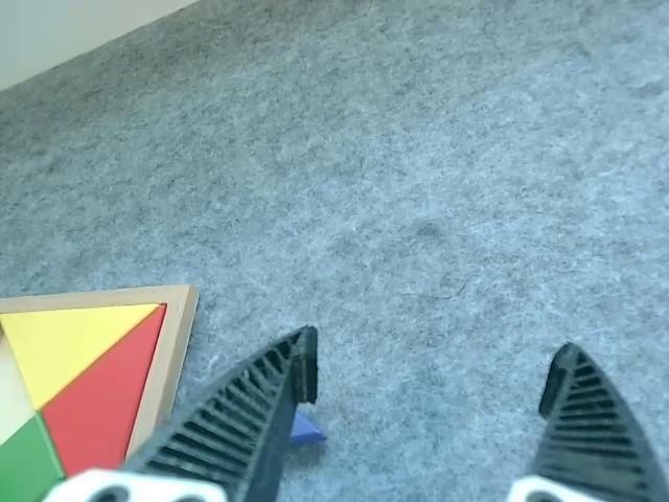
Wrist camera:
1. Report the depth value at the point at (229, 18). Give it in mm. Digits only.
358
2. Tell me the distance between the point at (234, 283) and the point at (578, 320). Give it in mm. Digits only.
146
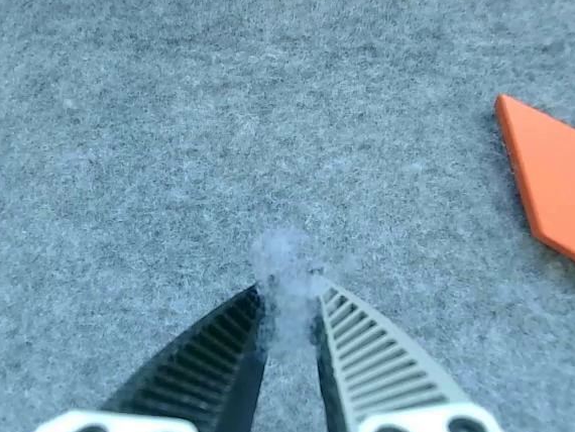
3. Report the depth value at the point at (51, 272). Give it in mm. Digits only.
185
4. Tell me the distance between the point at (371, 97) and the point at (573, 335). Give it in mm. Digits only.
104
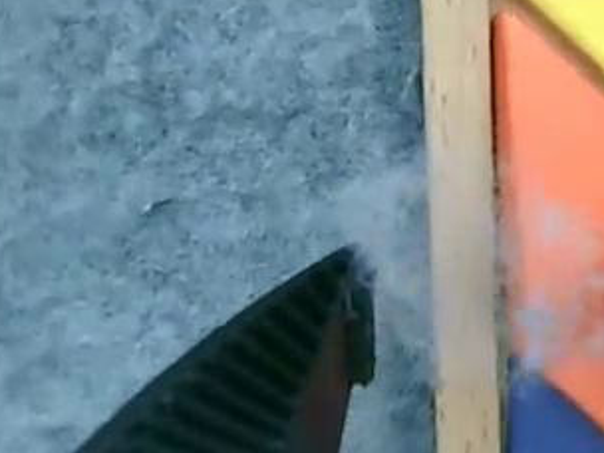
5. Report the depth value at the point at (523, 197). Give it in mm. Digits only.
126
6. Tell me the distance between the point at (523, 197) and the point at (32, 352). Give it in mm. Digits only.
79
